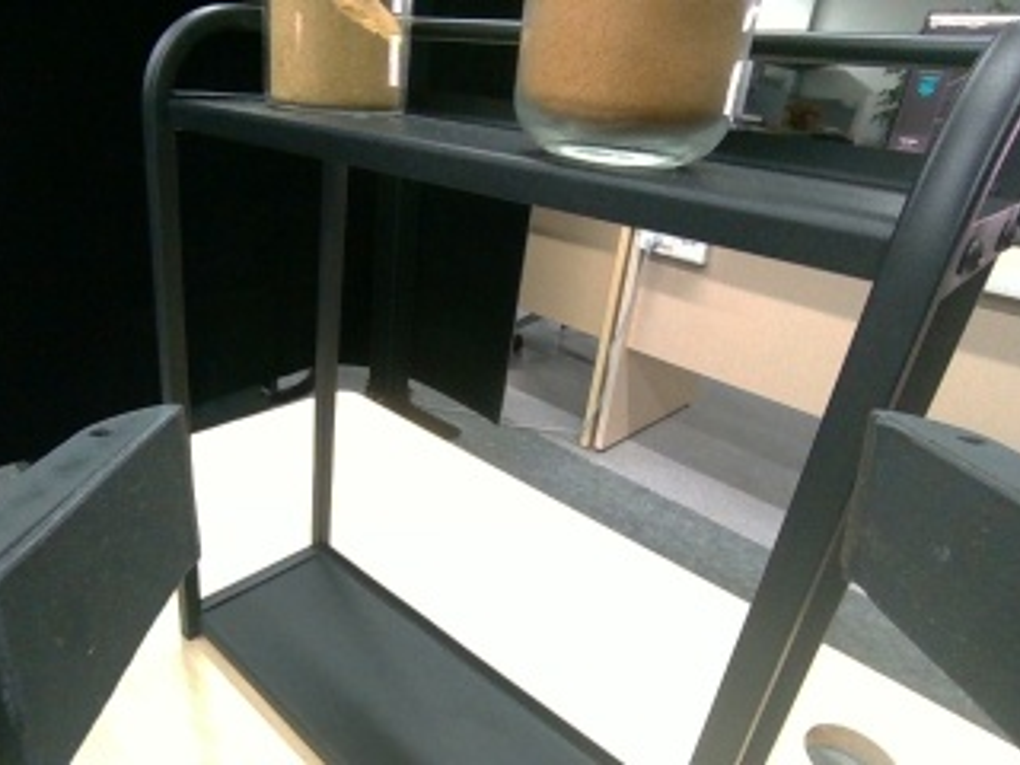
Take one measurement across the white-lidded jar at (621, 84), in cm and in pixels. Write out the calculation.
Actual size ≈ 4.7 cm
Edges: (517, 84), (734, 84)
Apparent size = 734 - 517 = 217 px
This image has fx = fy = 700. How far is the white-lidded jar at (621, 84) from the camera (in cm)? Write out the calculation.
Depth = focal length * actual size / apparent size = 700 * 4.7 / 217 = 15.2 cm
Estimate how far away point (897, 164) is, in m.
0.171
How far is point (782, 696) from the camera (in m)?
0.246
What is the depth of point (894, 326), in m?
0.116
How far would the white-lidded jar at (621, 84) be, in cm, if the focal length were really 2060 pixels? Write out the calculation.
Depth = focal length * actual size / apparent size = 2060 * 4.7 / 217 = 44.6 cm
